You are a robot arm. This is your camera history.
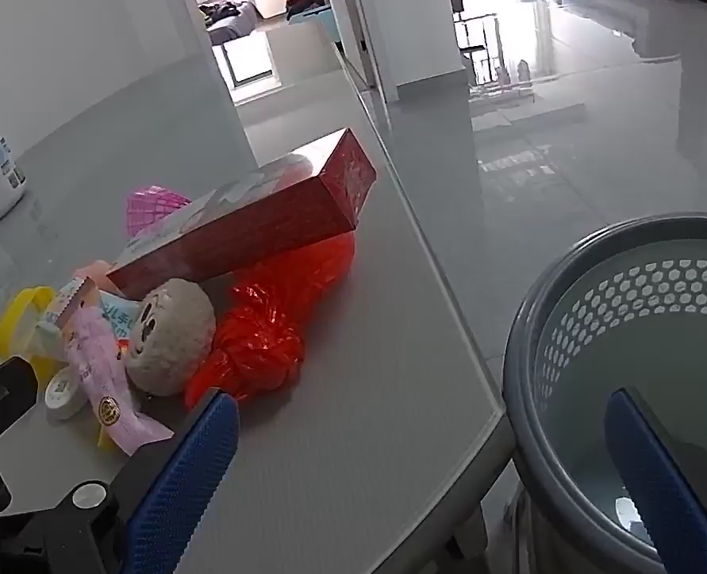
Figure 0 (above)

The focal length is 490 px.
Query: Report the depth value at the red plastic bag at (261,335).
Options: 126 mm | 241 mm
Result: 241 mm
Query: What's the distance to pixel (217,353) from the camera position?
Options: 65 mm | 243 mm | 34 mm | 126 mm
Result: 243 mm
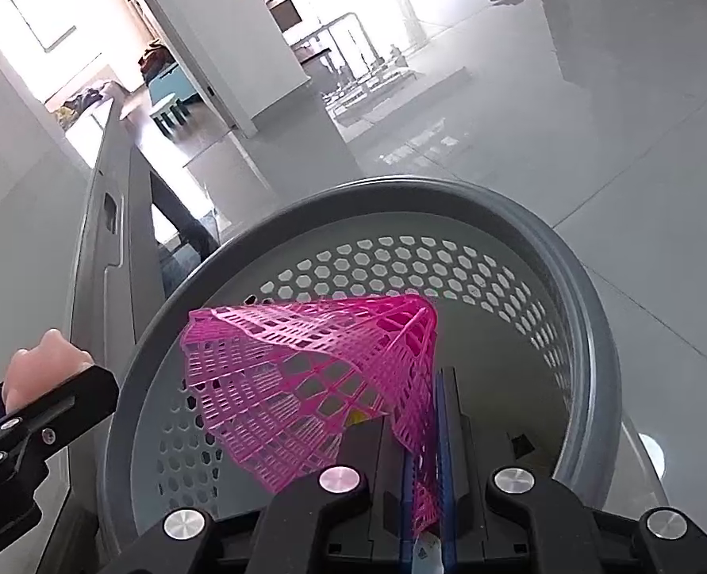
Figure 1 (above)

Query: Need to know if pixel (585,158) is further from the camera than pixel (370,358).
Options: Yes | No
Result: Yes
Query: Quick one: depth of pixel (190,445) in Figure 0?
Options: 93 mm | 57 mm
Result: 93 mm
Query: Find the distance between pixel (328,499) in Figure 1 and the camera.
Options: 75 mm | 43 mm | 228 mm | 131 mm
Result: 75 mm
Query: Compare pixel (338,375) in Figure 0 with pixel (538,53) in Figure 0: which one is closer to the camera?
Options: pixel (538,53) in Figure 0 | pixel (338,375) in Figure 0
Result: pixel (338,375) in Figure 0
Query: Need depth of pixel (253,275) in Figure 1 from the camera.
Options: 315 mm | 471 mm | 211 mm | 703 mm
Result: 315 mm
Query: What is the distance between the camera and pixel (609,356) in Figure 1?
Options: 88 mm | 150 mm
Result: 150 mm
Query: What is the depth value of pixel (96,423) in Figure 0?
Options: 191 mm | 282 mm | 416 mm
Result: 282 mm
